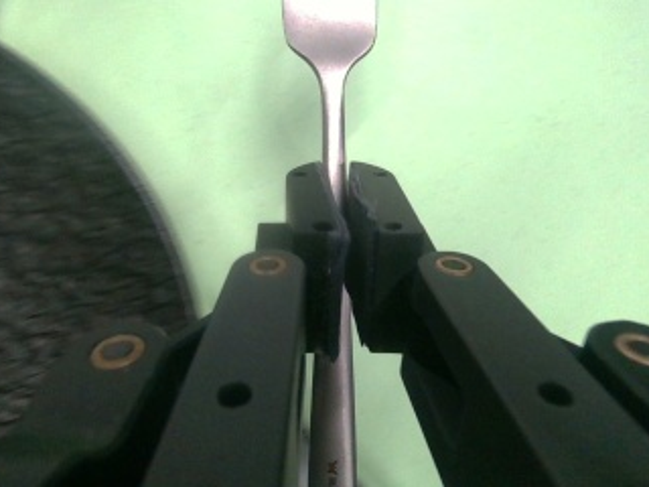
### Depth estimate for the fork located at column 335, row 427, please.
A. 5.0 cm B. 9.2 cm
B. 9.2 cm

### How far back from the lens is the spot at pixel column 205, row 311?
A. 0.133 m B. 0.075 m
A. 0.133 m

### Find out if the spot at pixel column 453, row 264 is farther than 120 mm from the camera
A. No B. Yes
A. No

